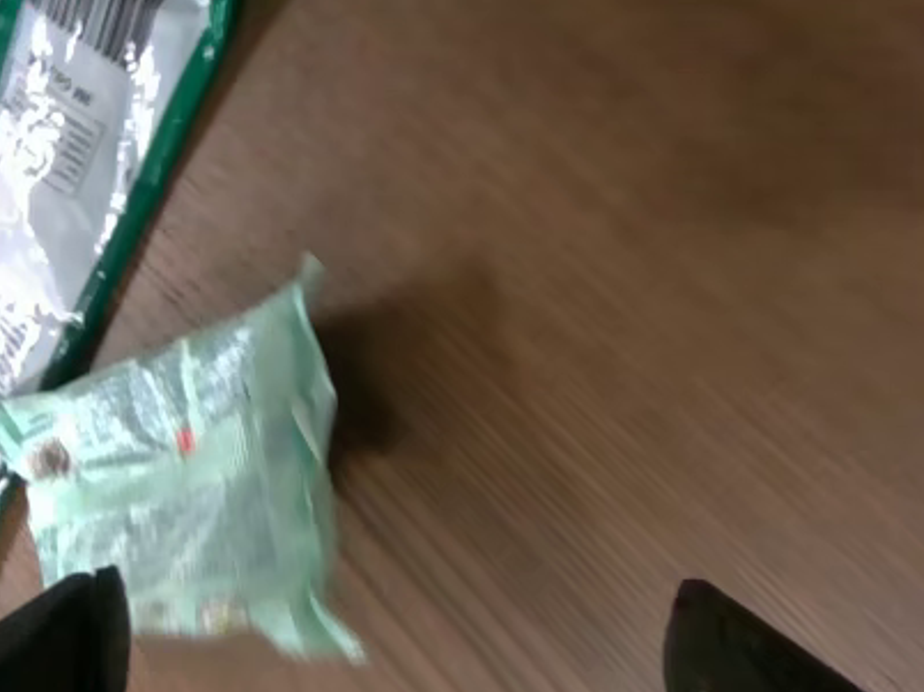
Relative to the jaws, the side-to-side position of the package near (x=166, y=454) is 5 cm left.
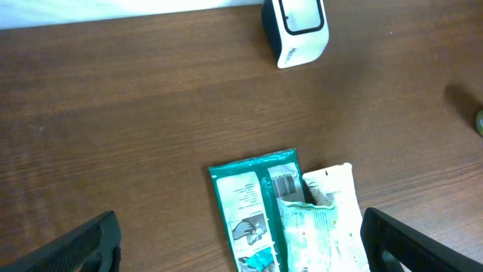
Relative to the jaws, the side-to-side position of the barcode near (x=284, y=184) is 6 cm right.
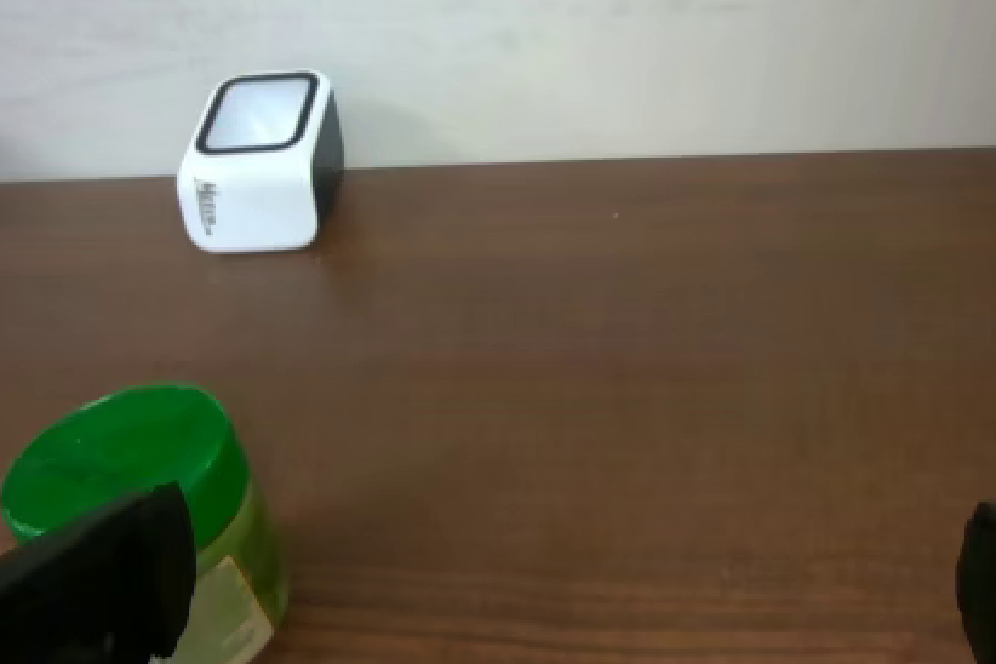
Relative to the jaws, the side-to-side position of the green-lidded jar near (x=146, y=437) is 13 cm left.
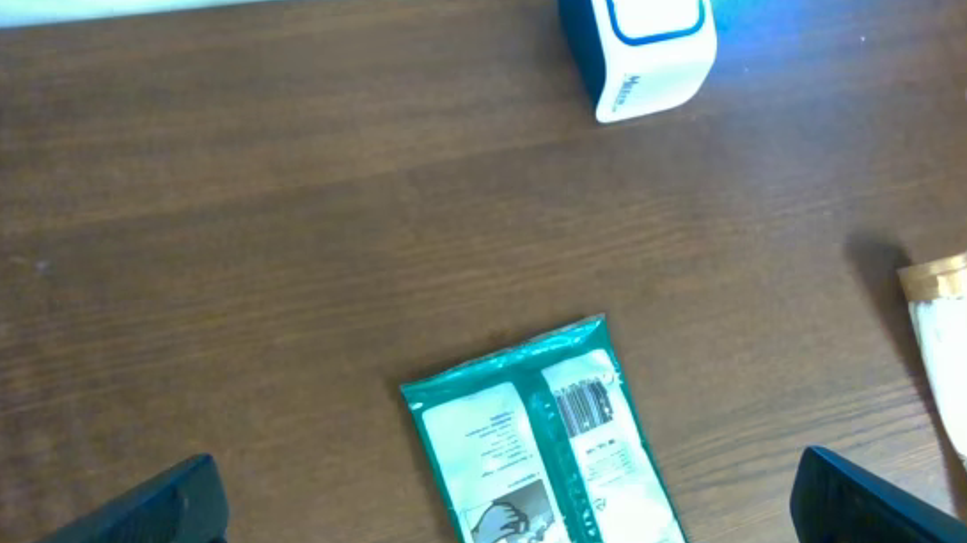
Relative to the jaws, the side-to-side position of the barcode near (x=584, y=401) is 5 cm right.
